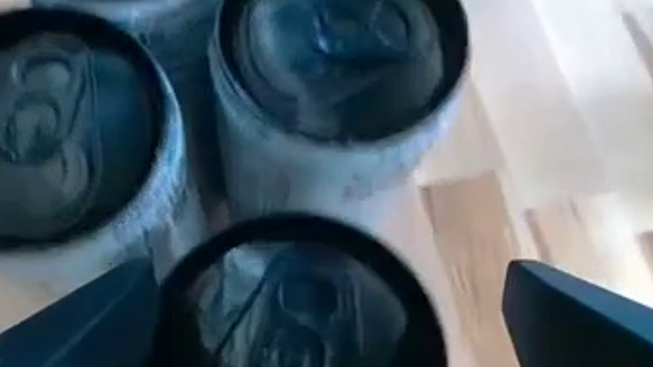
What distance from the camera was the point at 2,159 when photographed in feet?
0.378

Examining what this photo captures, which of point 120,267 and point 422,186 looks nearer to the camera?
point 120,267

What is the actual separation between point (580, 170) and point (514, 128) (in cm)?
3.6

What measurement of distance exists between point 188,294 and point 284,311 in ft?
0.057

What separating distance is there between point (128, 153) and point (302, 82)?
0.038 metres

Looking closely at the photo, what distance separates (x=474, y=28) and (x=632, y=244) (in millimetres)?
127

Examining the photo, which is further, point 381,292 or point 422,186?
point 422,186

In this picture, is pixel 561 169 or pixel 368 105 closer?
pixel 368 105

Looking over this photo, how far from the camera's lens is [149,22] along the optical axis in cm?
13.6

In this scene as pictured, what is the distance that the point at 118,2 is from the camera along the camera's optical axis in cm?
13.2

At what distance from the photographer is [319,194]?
0.141m

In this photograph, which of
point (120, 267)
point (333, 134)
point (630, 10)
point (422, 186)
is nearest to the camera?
point (120, 267)

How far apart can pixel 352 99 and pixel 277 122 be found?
0.054 ft

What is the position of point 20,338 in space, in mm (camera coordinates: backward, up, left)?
(-72, -18, 36)

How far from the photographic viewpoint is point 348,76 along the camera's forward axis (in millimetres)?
131

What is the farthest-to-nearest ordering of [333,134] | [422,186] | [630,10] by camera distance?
[630,10] > [422,186] > [333,134]

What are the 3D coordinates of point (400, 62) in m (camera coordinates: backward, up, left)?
(-0.133, 0.025, -0.015)

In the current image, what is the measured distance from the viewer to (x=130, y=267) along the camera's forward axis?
98 millimetres

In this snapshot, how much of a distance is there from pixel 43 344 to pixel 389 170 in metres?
0.084

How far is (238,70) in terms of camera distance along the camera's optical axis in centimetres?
12.9

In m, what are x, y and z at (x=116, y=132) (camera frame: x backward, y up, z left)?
(-0.121, 0.010, 0.041)

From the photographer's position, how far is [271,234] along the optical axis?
0.371 feet

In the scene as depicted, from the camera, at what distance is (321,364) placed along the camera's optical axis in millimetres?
107
